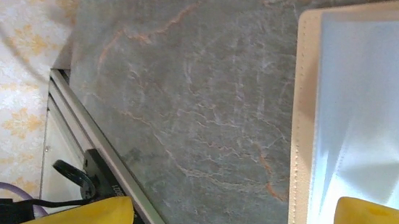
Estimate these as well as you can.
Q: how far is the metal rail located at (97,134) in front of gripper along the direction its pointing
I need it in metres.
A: 0.218 metres
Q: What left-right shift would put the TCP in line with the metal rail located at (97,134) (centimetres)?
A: 16.3 centimetres to the left
